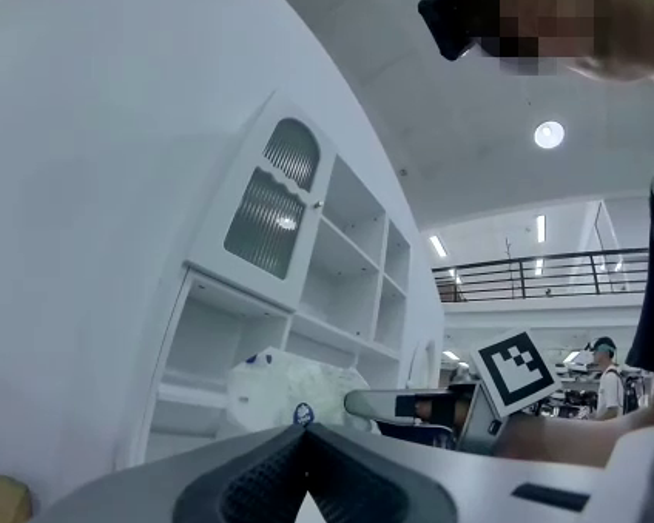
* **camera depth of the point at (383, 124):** 4.62 meters
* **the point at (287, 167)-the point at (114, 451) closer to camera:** the point at (114, 451)
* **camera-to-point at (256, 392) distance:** 0.20 meters
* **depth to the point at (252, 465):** 0.06 meters
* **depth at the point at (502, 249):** 5.36 meters
